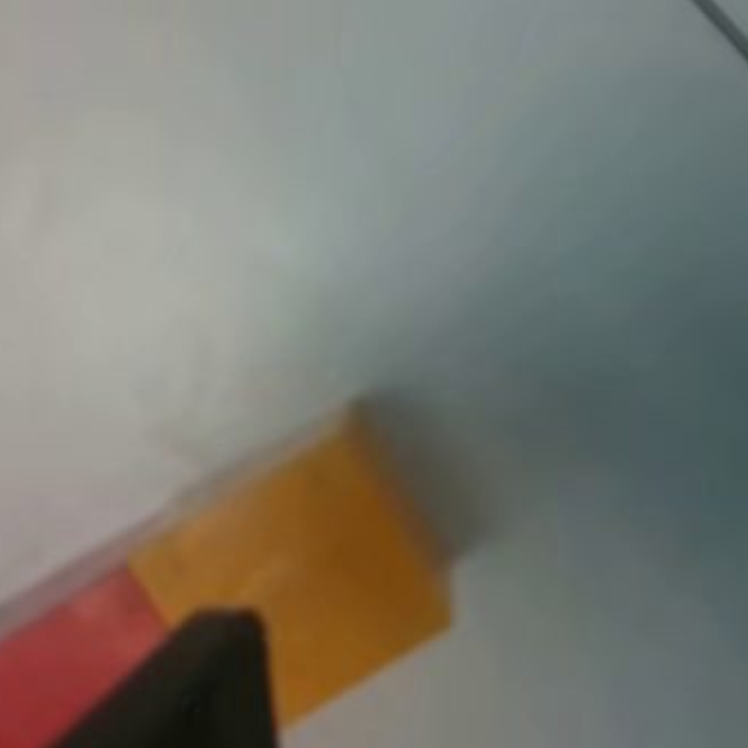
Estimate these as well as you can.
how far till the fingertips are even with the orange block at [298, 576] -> 9.8 cm
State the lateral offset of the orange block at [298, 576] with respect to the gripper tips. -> 4.4 cm left
